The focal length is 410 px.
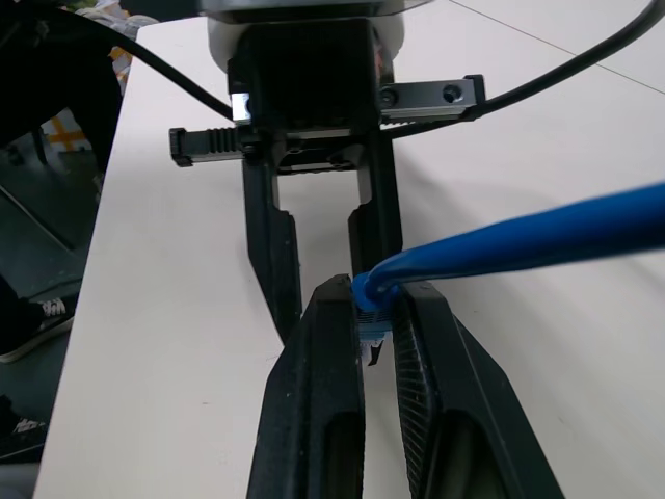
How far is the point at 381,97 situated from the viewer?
13.6 cm

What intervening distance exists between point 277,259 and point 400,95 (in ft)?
0.224

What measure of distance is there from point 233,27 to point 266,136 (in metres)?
0.030

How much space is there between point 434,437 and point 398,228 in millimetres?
76

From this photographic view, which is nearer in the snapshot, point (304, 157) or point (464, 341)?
point (464, 341)

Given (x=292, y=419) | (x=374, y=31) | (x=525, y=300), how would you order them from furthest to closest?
(x=525, y=300)
(x=374, y=31)
(x=292, y=419)

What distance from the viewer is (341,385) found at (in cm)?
6.2

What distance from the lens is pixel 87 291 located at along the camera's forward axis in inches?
8.42

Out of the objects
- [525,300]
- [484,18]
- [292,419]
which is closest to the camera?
[292,419]

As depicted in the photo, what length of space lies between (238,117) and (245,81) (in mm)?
11

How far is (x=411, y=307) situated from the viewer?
2.95 inches

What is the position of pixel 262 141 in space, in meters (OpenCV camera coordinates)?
(-0.019, -0.032, 0.123)

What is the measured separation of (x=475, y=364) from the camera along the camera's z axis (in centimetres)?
6.6

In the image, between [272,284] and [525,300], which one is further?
[525,300]

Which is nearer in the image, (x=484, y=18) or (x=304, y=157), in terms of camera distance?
(x=304, y=157)

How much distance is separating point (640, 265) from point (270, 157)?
0.595 ft

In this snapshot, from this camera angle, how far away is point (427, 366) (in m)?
0.064

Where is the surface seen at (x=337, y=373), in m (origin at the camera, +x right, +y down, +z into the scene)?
(0.002, 0.019, 0.064)

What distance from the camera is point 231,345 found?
18.1 cm

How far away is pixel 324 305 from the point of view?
77mm

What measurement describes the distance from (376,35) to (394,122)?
0.030 metres

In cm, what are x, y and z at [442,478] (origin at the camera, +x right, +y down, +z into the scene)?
(1.8, 3.6, 6.4)

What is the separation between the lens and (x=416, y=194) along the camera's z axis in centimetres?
23.2
